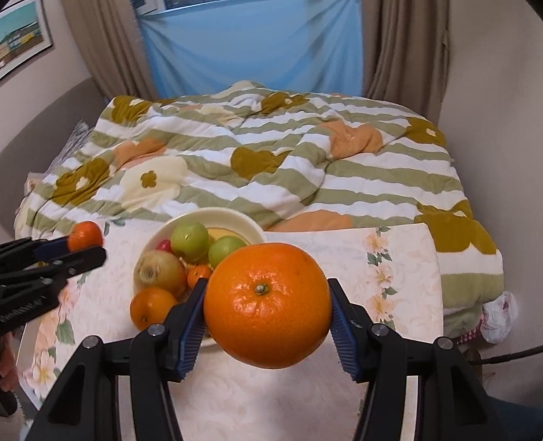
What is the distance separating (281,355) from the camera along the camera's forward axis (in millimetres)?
83

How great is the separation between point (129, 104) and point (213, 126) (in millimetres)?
503

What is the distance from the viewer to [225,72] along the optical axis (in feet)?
4.056

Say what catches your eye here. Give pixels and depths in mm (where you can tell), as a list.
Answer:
- blue cloth [258,42]: 1070 mm
- orange [268,303]: 85 mm
- bed [266,162]: 696 mm
- rumpled quilt [362,176]: 674 mm
- crumpled bag [498,316]
- bowl [243,219]: 327 mm

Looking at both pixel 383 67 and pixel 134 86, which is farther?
pixel 134 86

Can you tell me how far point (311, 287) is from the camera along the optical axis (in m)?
0.091

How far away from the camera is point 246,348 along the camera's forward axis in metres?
0.083

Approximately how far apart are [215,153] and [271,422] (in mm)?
744

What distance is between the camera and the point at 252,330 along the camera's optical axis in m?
0.082

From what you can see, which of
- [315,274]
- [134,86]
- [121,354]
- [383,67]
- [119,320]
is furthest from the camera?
[134,86]

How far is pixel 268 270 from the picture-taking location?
0.309ft

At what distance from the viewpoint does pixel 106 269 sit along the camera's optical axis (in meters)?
0.334

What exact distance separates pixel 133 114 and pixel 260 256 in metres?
1.121

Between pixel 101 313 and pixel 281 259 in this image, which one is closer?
pixel 281 259

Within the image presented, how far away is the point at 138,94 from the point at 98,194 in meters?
0.847

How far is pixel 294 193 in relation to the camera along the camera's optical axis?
0.582m

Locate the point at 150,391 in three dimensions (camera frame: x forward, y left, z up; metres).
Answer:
(0.043, 0.031, -0.045)

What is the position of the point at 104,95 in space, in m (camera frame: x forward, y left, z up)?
(1.168, 1.156, 0.882)
